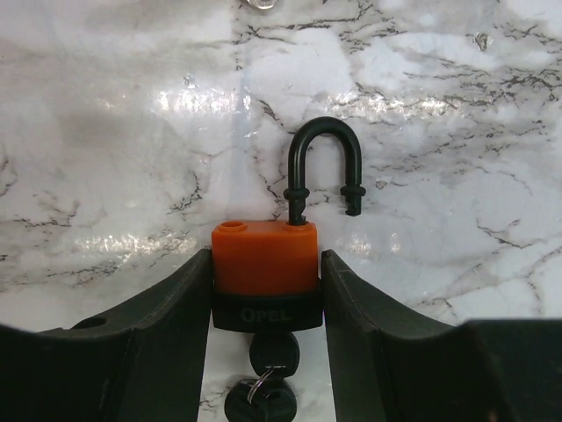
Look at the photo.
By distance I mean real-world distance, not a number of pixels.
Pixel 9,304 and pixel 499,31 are 10 inches apart.
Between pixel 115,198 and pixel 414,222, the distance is 5 inches.
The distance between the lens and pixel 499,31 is 5 inches.
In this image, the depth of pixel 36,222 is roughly 6 inches.
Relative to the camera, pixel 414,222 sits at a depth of 6 inches.
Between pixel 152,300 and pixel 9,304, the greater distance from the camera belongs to pixel 9,304.
